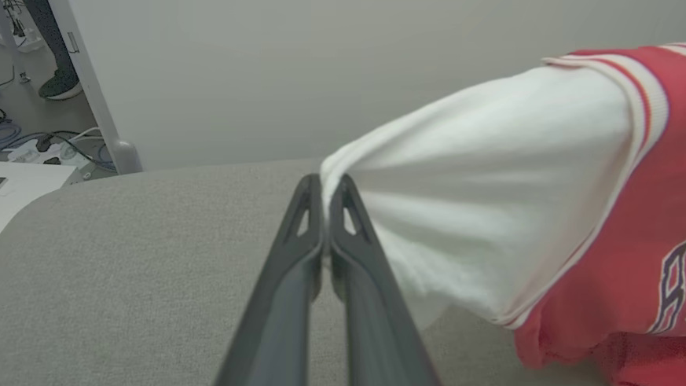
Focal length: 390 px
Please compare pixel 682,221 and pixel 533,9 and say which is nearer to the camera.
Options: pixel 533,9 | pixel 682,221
pixel 682,221
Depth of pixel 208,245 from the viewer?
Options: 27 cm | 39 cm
39 cm
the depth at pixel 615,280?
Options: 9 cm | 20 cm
20 cm
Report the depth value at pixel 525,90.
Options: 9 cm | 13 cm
13 cm
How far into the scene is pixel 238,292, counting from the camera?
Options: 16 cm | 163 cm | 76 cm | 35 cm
35 cm
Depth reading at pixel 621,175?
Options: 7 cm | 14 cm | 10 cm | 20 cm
14 cm
